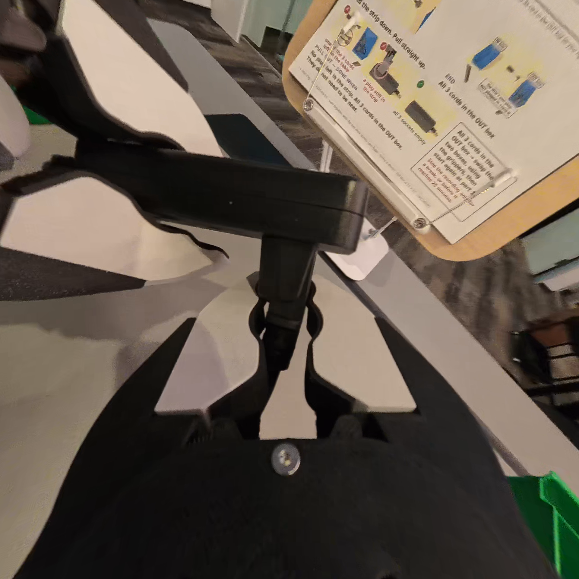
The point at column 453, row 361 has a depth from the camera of 0.41 metres.
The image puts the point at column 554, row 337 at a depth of 2.04 metres.
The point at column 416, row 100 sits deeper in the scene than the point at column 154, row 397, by 0.19 metres.
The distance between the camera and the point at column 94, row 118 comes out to 0.08 metres.
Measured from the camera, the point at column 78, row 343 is 0.20 metres away.
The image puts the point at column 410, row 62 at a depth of 0.25 metres.
